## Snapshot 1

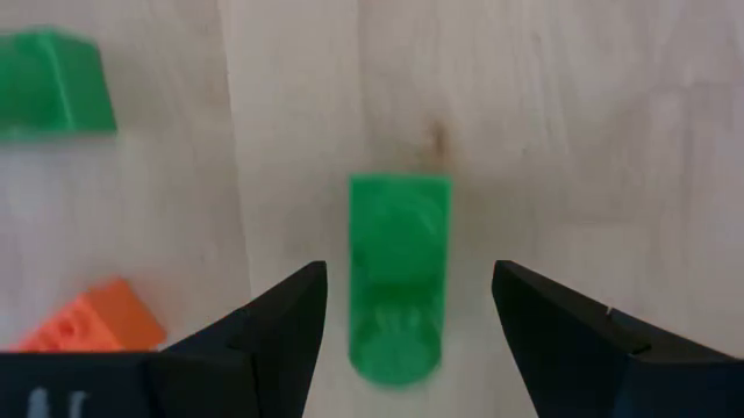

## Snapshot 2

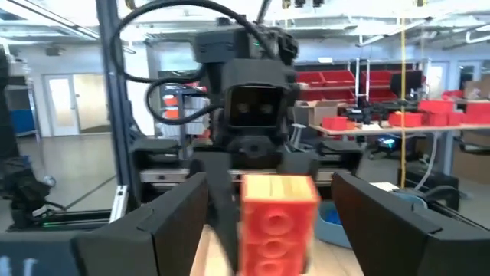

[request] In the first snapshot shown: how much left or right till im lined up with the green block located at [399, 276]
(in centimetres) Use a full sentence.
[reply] The left-right offset of the green block located at [399, 276] with respect to the end effector is 0.4 centimeters left.
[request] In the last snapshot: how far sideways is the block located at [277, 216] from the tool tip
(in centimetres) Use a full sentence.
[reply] Seen from the wrist camera, the block located at [277, 216] is offset from the fingertips by 0.3 centimeters right.
